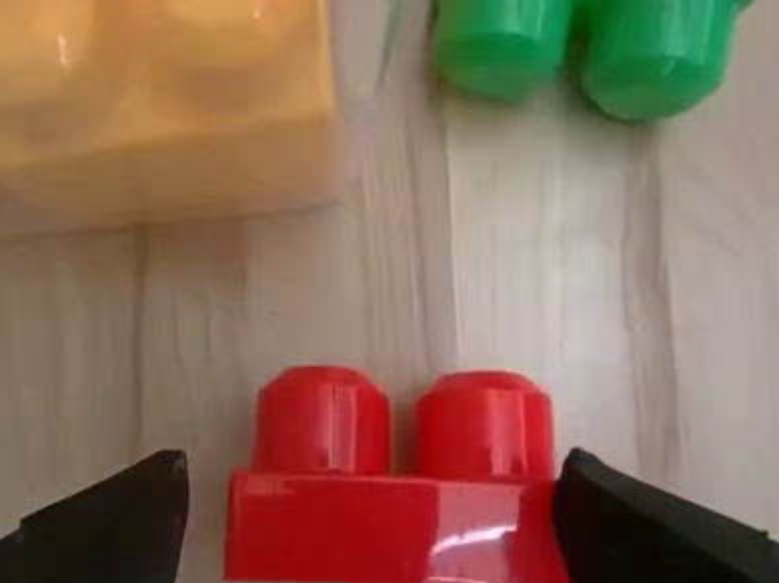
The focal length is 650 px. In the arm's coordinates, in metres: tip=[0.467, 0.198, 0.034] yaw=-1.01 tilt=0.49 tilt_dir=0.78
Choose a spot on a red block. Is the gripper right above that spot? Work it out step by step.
Red block: at (397, 483)
Going straight down, the gripper lands at: (377, 473)
Gap right in the image ≈ 0.003 m
Gap up in the image ≈ -0.002 m
Image right, in the arm's axes = (cos(yaw), sin(yaw)) = (cos(-1.01), sin(-1.01)) = (0.532, -0.847)
Image up, in the arm's axes = (-sin(yaw), cos(yaw)) = (0.847, 0.532)
Move = gap right × image right + gap up × image up = 0.003 × (0.532, -0.847) + (-0.002) × (0.847, 0.532) = (0.000, -0.004) m
New position = tip + move = (0.467, 0.198) + (0.000, -0.004) = (0.467, 0.194) m
Distance to move = √(0.000² + (-0.004)²) = 0.004 m
Lined up (within 0.02 m)? 0.004 < 0.02, so yes
